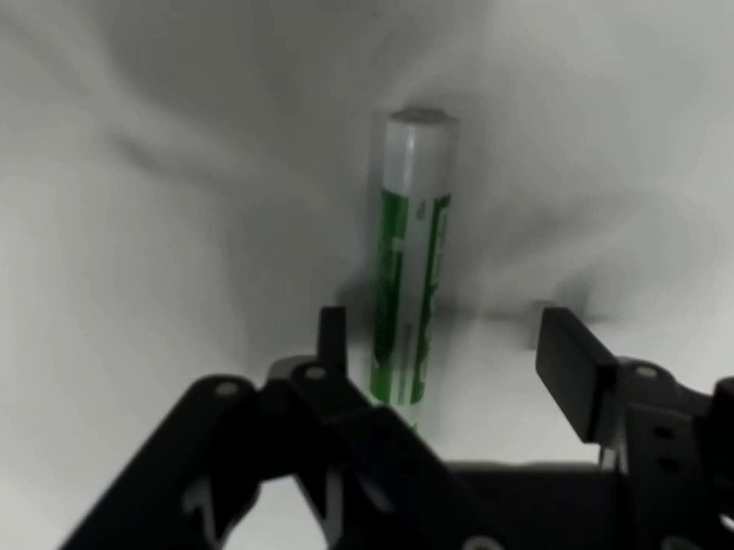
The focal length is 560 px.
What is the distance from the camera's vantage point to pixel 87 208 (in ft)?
0.478

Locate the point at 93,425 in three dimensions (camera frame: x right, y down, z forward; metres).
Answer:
(-0.088, 0.049, 0.177)

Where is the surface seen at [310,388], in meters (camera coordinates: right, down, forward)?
(-0.012, 0.024, 0.116)

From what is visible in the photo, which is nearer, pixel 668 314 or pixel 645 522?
pixel 645 522

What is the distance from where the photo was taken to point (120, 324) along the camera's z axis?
0.530 ft

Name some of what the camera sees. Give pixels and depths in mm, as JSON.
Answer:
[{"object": "tabletop", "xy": [709, 137], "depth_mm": 154}]

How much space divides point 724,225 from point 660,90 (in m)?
0.047

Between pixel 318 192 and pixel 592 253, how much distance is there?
3.19 inches

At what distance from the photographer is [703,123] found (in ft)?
0.499

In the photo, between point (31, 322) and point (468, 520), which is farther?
point (31, 322)

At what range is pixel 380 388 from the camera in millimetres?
170

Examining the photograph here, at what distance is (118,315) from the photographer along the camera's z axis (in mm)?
160

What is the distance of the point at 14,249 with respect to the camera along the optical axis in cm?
14.9

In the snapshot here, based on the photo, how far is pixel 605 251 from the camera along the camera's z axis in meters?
0.166

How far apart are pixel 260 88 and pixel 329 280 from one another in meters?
0.055

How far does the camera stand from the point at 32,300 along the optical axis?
0.156m

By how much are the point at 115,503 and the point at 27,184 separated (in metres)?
0.096
